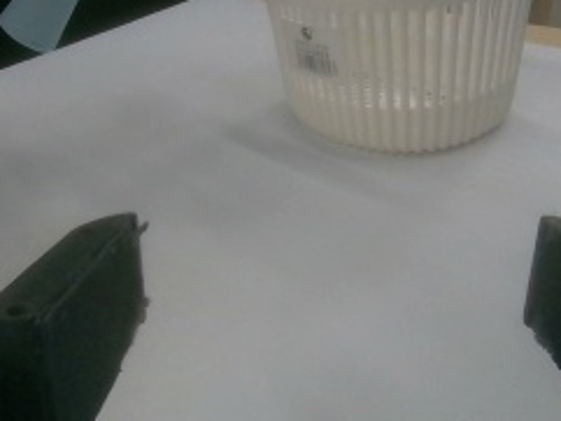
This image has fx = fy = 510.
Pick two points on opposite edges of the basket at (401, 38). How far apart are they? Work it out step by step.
Actual span ≈ 13.7 cm
Edge pixels: (273, 40), (522, 40)
Apparent span = 522 - 273 = 249 px
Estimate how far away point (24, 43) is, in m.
0.280
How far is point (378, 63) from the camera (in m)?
0.262
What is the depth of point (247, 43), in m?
0.482
